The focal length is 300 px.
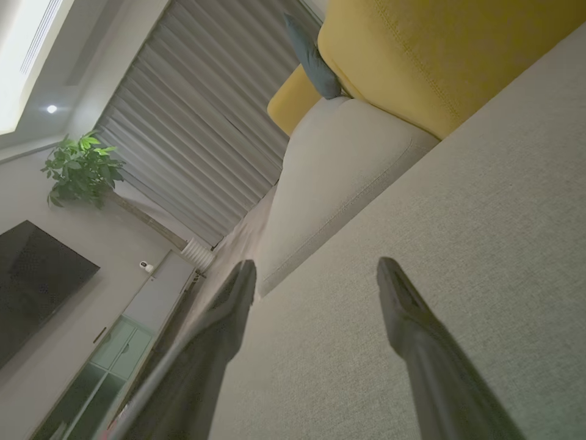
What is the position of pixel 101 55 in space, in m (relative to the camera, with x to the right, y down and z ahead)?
(-2.107, -1.812, 3.514)

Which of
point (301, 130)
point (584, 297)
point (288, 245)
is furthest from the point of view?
point (301, 130)

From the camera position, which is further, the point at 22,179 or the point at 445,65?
the point at 22,179

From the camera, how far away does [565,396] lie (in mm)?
132

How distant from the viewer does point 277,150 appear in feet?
12.911

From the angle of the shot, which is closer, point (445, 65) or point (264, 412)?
point (264, 412)

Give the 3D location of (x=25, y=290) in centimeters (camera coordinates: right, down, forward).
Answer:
(-206.5, 54.4, 234.6)

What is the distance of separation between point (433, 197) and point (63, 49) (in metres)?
3.892

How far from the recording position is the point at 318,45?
1694 millimetres

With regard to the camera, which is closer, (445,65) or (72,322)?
(445,65)

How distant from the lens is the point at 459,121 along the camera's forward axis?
53.2 centimetres

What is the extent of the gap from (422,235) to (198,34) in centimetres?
391.9

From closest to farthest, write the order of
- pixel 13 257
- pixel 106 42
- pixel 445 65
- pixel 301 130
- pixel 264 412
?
pixel 264 412
pixel 445 65
pixel 301 130
pixel 13 257
pixel 106 42

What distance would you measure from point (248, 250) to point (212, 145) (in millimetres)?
1848

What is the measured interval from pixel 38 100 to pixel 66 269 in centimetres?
181.4

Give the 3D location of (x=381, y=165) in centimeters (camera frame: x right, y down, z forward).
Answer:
(18.6, -11.4, 63.4)

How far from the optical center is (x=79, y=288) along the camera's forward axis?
2642 mm

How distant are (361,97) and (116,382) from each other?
2456mm

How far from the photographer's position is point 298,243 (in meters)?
0.710

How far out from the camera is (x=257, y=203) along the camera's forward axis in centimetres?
423.3

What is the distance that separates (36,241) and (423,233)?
3.362m

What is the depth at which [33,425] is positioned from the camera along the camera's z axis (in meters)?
1.853

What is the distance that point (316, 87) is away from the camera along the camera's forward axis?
1.930m
